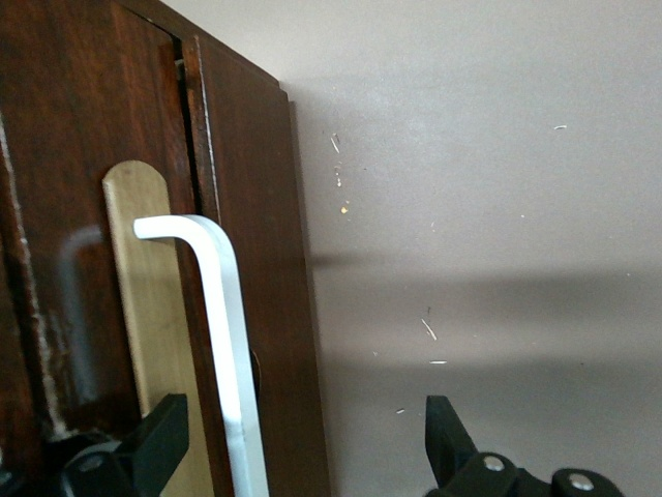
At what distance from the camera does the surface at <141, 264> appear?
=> Roughly 5.5 inches from the viewpoint.
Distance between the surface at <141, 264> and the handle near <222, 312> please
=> Roughly 1.4 inches.
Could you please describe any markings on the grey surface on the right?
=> It has small scattered chips and scratches, mostly whitish in colour.
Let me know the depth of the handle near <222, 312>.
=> About 5.2 inches.
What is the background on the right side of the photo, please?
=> It is a plain greyish wall.
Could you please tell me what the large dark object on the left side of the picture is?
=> It is a dark brown wooden cabinet or similar piece of furniture.
